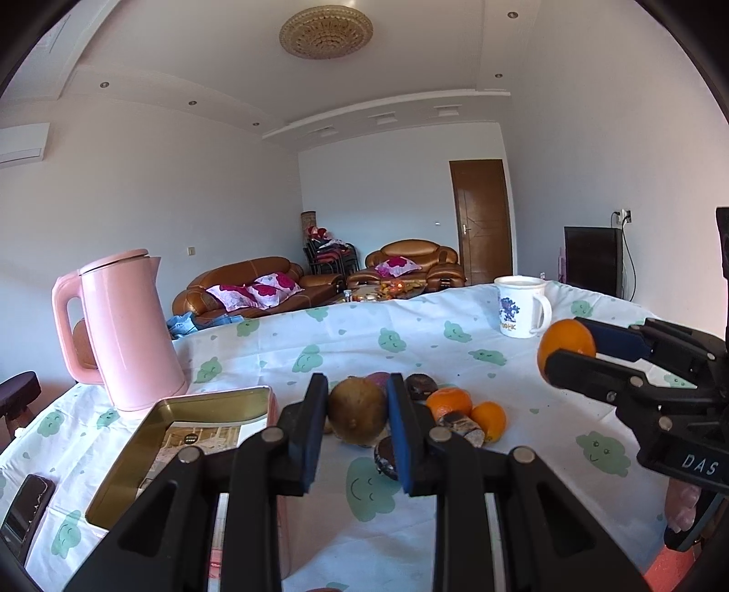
The z-distance from the camera to the spot at pixel (177,242) is 2.39m.
The z-distance from the camera to the spot at pixel (127,313) is 0.28m.
The z-distance from the camera to the spot at pixel (238,192) is 3.21m.
The z-distance from the camera to the spot at pixel (423,138) is 3.82m.
The z-distance from the camera to the spot at pixel (129,224) is 1.83m.
The z-distance from the camera to the spot at pixel (558,174) is 1.95m.
Looking through the camera, the spot at pixel (224,168) is about 2.94m away.
The straight-line distance between the spot at pixel (129,224) and the spot at pixel (177,242) is 0.61m.
